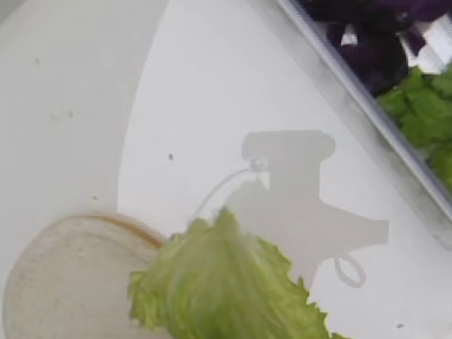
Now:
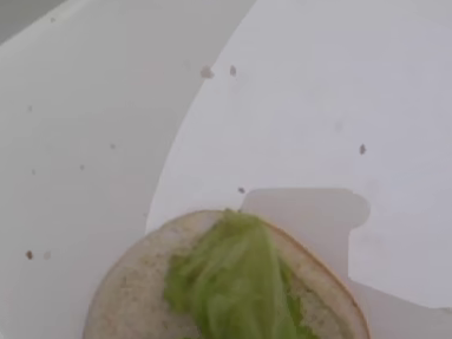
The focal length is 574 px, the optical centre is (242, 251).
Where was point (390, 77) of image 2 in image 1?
[181, 101]
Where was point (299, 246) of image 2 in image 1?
[139, 230]
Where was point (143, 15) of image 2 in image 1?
[1, 82]
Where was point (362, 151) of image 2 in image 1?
[173, 156]
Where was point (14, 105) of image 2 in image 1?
out of view
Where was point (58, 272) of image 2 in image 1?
out of view
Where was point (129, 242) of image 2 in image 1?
[25, 246]
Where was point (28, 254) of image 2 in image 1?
out of view
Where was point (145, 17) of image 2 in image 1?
[3, 83]
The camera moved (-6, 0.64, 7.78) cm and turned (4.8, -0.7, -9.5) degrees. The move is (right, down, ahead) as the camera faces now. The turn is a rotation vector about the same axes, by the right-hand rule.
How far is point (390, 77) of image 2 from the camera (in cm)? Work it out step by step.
In image 1: (181, 101)
Lens distortion: small
Corrected for the turn = (181, 101) rotated by (-4.8, 0.7, 9.5) degrees = (210, 144)
Shift in x = 210 - 390 = -180 px
Pixels from centre = 210 - 242 = -32 px
Depth = (focal length × move right - pixels from centre × move ahead) / shift = (574 × (-6) - (-32) × 7.78) / (-180) = (-3444 - (-248.96)) / (-180) = -3195.04 / (-180) = 17.8 cm
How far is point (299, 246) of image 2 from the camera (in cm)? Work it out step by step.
In image 1: (139, 230)
Lens distortion: small
Corrected for the turn = (139, 230) rotated by (-4.8, 0.7, 9.5) degrees = (147, 262)
Shift in x = 147 - 299 = -152 px
Pixels from centre = 147 - 242 = -95 px
Depth = (focal length × move right - pixels from centre × move ahead) / shift = (574 × (-6) - (-95) × 7.78) / (-152) = (-3444 - (-739.1)) / (-152) = -2704.9 / (-152) = 17.8 cm
